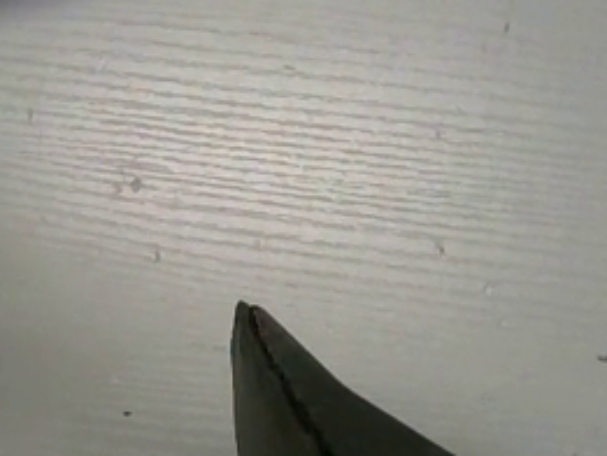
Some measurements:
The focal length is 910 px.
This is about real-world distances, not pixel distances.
**What distance separates pixel x=408, y=222 from pixel x=45, y=47? Write numbers in words.**
one hundred twenty-three millimetres

**What distance separates pixel x=150, y=89 from pixel x=108, y=315? Write numbers in words.**
seventy millimetres

**What distance separates pixel x=84, y=340 from pixel x=473, y=343? Write numbers in words.**
one hundred eleven millimetres

**does pixel x=84, y=340 exceed 200 millimetres in distance from the camera
Yes or no?**
yes

**What's the z-distance of pixel x=45, y=47 from the camera? Write numbers in words.**
two hundred seventy-eight millimetres

**Give me the range from the camera to pixel x=250, y=61. Write numbers in words.**
two hundred seventy-four millimetres

**Estimate depth: pixel x=150, y=89. Write numbers in words.**
two hundred seventy-five millimetres

**Depth estimate for pixel x=108, y=315, please. Write numbers in words.**
two hundred sixty-eight millimetres

